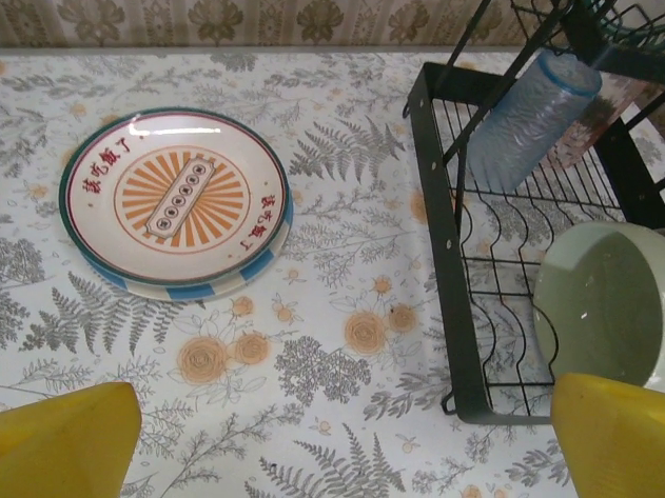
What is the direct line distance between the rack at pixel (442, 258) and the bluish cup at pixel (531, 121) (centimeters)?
About 16.5 cm apart.

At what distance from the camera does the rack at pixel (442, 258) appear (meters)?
The camera is 0.399 m from the rack at pixel (442, 258).

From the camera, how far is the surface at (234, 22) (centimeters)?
Depth: 53.6 cm.

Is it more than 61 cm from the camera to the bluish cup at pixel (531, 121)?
No

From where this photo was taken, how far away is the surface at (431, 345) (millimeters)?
It's about 397 mm away.

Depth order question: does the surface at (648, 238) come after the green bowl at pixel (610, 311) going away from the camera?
No

